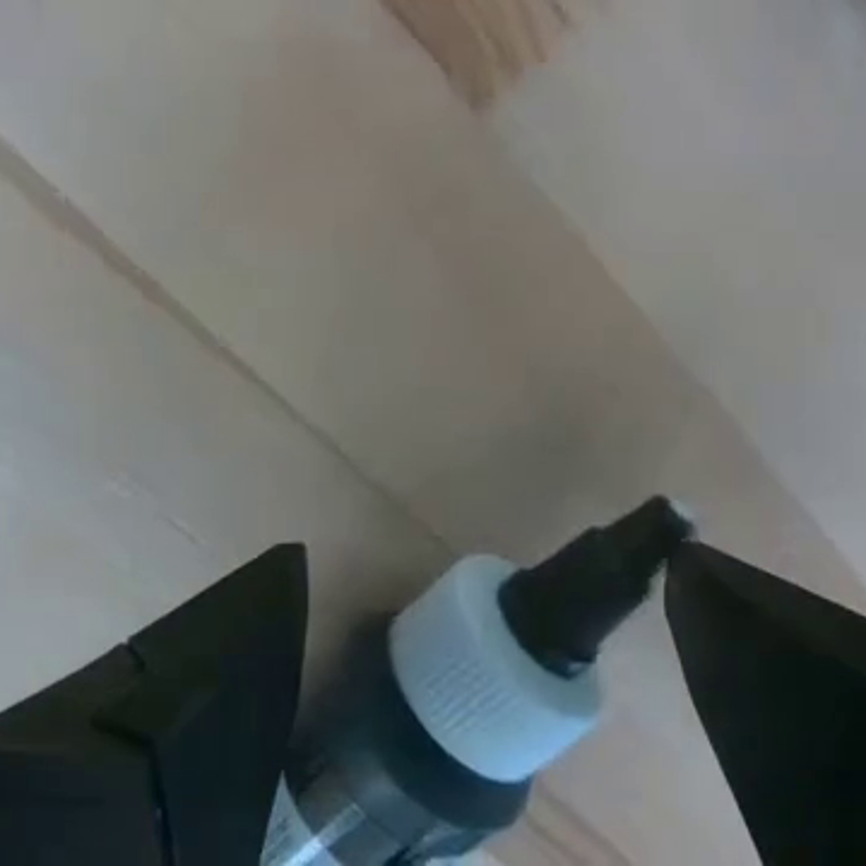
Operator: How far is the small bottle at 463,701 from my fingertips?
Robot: The straight-line distance between the gripper tips and the small bottle at 463,701 is 0.019 m.
